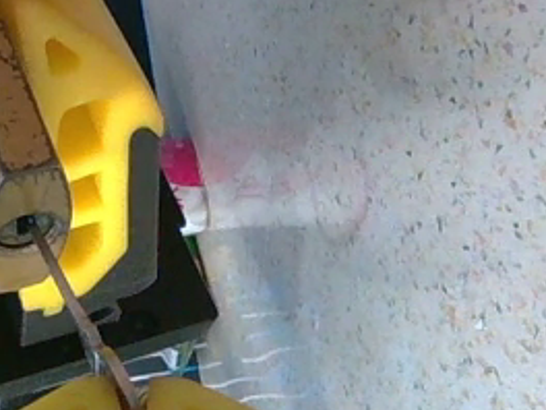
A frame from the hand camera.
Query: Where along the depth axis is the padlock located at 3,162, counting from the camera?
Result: Approximately 9.7 cm
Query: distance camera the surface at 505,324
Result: Approximately 20.3 cm
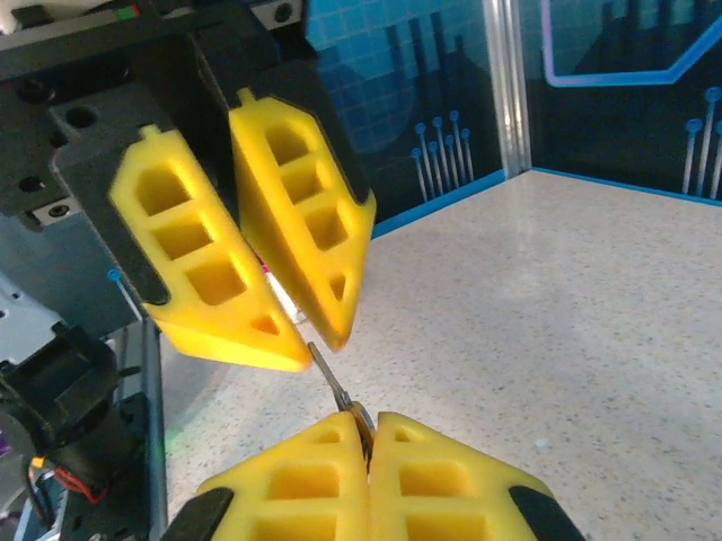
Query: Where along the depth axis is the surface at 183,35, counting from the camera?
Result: Approximately 10.2 cm
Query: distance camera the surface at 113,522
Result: Approximately 35.7 cm
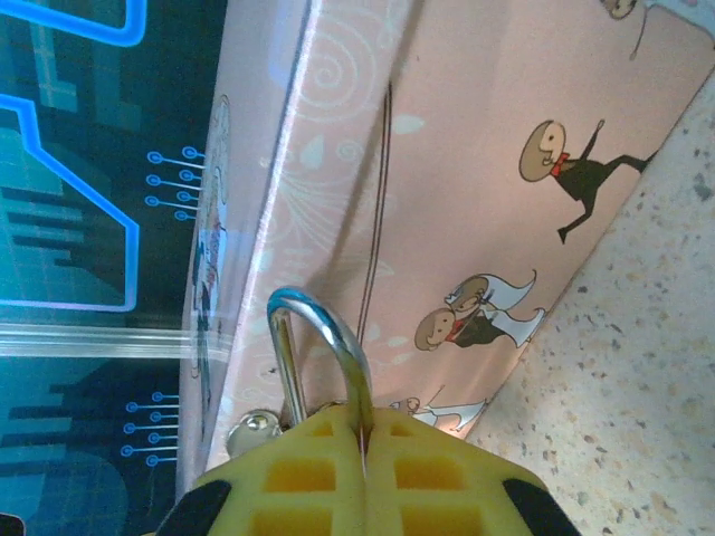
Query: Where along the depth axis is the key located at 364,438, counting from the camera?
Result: Approximately 7.8 cm
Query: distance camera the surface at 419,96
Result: Approximately 7.3 cm
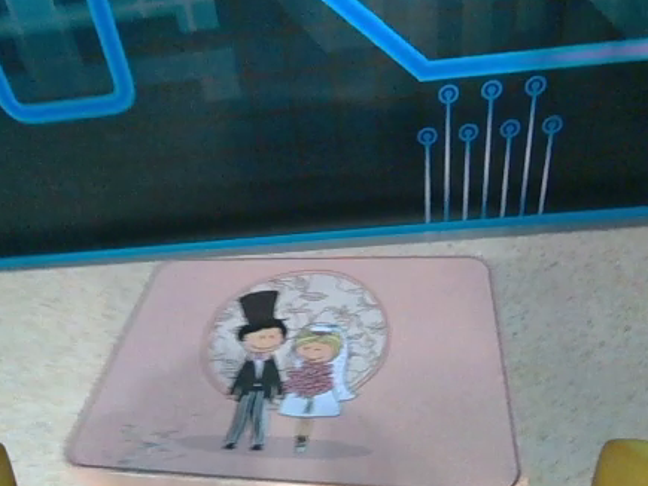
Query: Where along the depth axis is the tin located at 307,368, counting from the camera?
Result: Approximately 34.3 cm
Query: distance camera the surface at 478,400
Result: Approximately 31.3 cm
